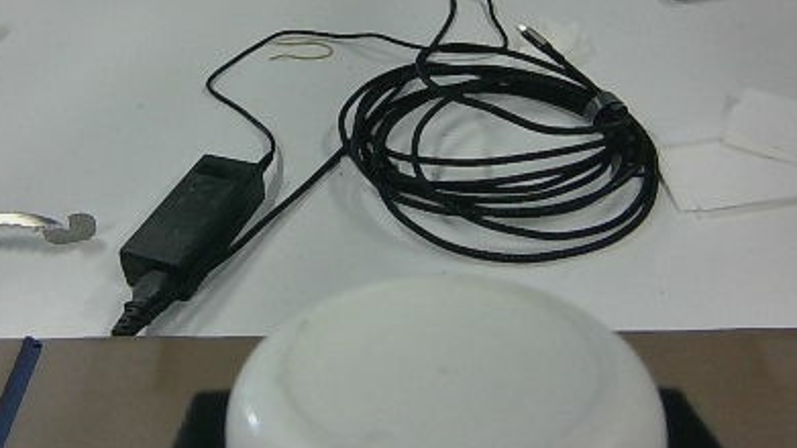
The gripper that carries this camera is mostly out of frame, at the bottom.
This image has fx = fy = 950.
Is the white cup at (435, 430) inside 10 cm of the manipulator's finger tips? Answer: Yes
